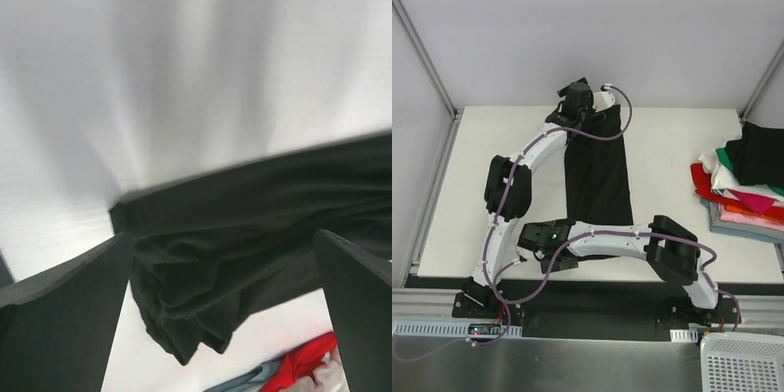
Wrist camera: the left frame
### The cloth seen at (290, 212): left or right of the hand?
Right

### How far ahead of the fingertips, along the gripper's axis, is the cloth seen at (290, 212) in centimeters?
4.9 centimeters

